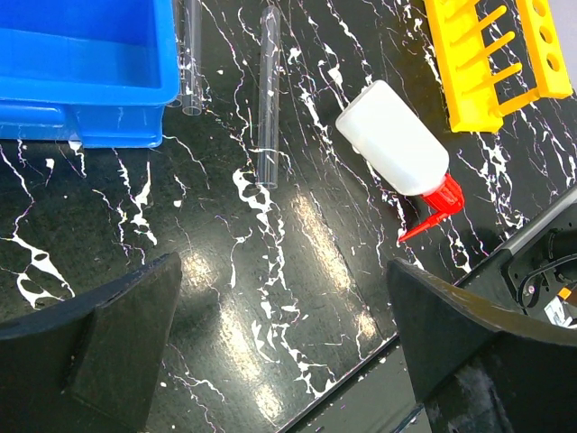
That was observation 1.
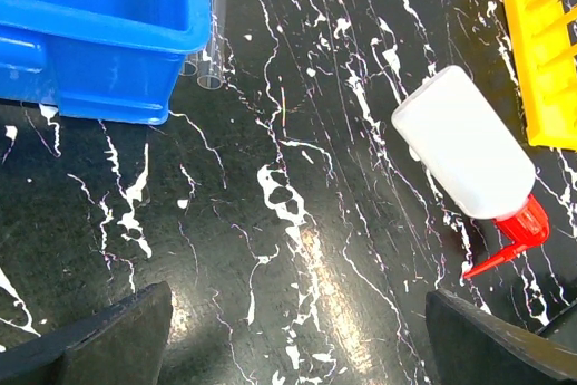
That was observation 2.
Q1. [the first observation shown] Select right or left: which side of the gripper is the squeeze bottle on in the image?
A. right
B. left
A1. A

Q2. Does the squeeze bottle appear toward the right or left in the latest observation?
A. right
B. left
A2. A

